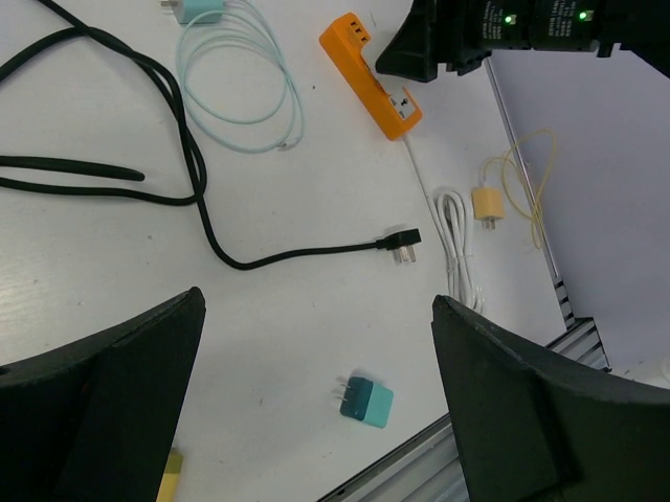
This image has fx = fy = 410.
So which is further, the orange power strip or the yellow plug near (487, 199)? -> yellow plug
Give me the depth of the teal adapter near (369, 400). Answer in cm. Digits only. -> 41.5
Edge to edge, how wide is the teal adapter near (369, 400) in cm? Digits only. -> 5.0
